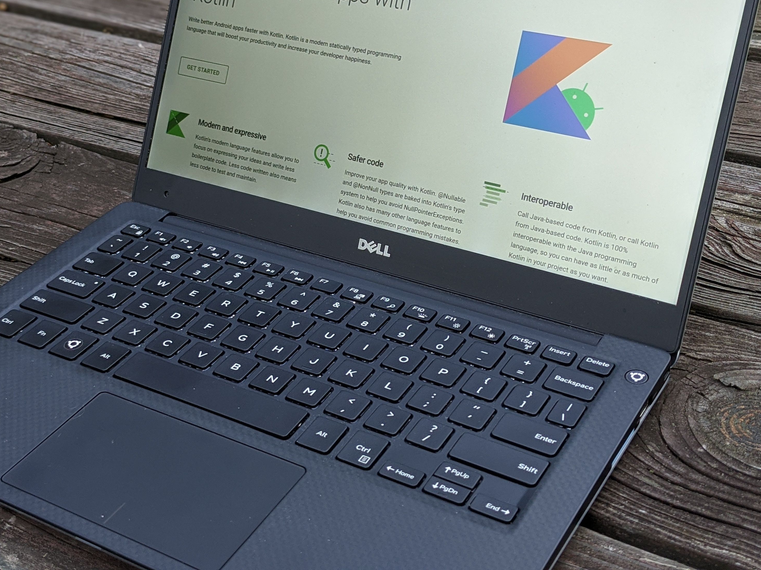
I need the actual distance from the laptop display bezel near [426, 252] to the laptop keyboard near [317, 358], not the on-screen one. approx. 8.2 centimetres
